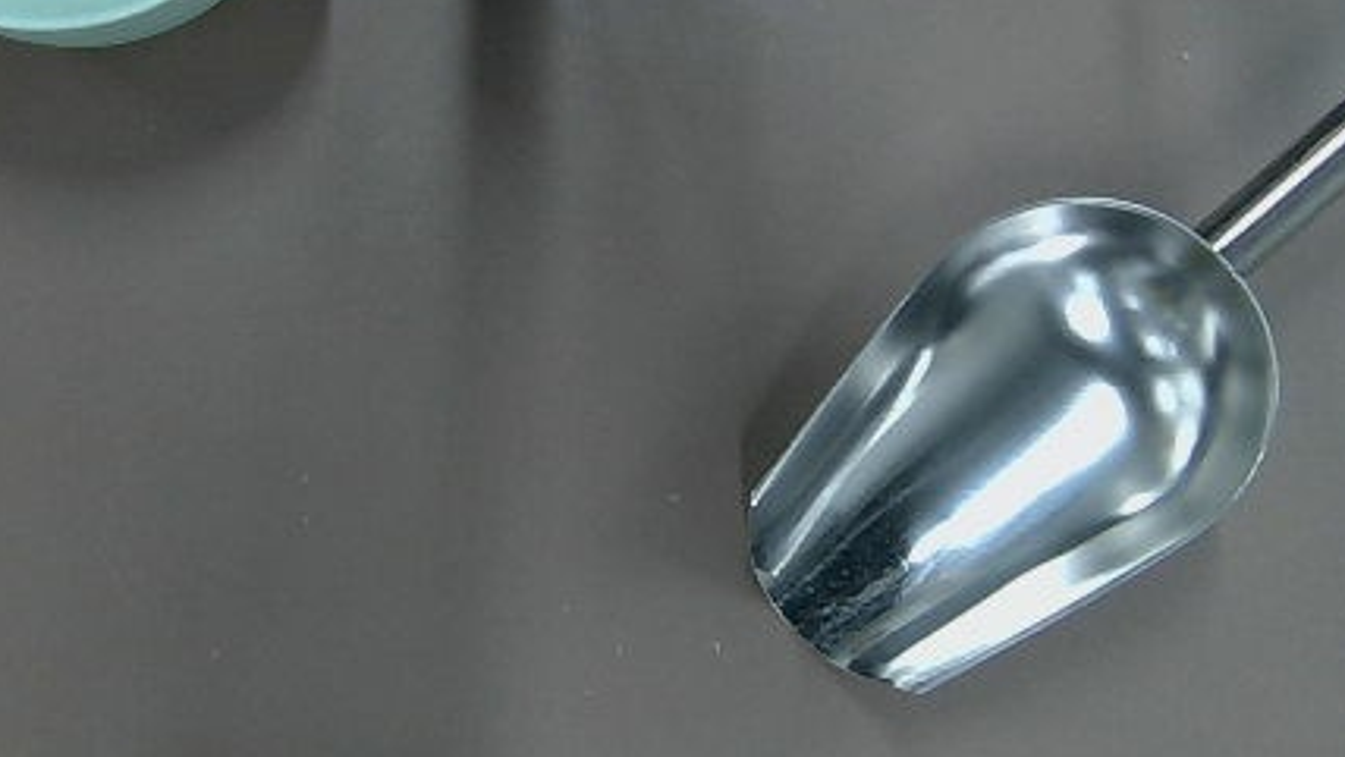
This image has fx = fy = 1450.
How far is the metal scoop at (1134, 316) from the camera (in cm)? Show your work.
Real size ≈ 8.8 cm
Edge pixels: (1067, 202), (1238, 492)
Size in the image = √((1238 - 1067)² + (492 - 202)²) = 337 px
Distance = focal length × real size / size in the image = 1450 × 8.8 / 337 = 37.9 cm
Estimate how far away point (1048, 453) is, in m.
0.394
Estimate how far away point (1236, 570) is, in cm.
41.4
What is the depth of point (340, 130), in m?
0.437
